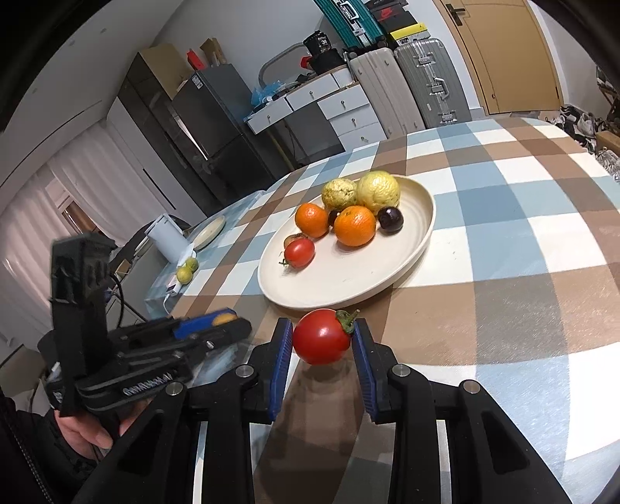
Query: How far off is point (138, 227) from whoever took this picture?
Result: 102.1 in
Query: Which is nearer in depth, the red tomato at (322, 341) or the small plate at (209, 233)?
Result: the red tomato
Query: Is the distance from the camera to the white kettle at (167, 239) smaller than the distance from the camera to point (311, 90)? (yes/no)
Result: yes
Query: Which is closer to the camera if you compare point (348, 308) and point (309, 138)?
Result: point (348, 308)
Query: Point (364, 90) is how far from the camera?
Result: 49.7 in
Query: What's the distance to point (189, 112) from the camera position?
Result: 64.4 in
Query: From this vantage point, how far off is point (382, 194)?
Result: 9.0 in
